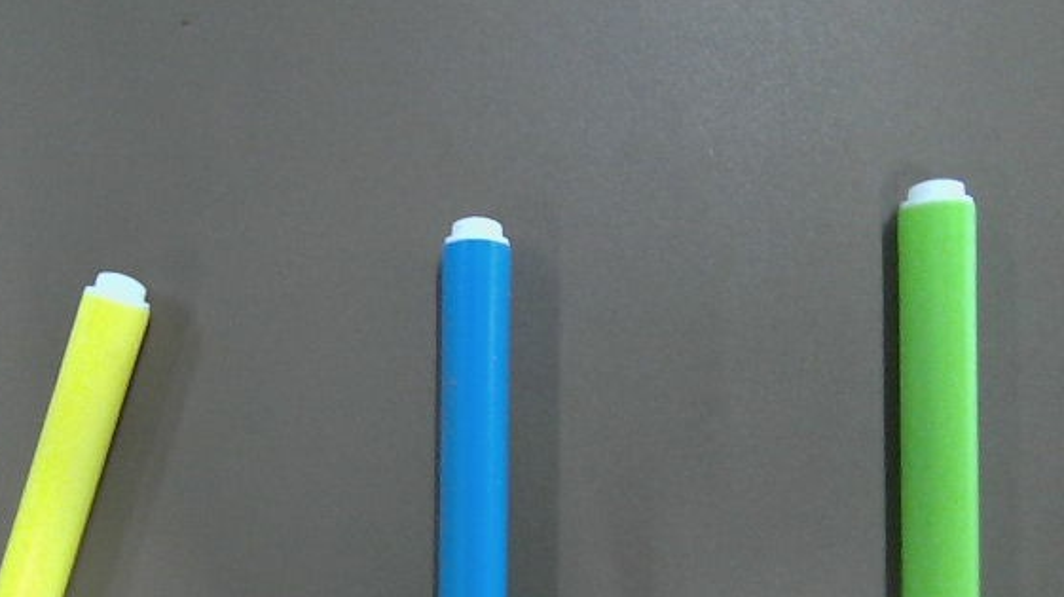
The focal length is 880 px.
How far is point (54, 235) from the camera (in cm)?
22.1
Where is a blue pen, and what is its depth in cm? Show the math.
Location: (476, 275)
Opposite edges: (441, 513), (507, 514)
Size in pixels = √((507 − 441)² + (514 − 513)²) = 66 px
Actual size ≈ 1.5 cm
Depth = focal length × actual size / size in pixels = 880 × 1.5 / 66 = 20.0 cm
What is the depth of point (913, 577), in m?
0.191
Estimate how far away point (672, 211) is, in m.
0.210
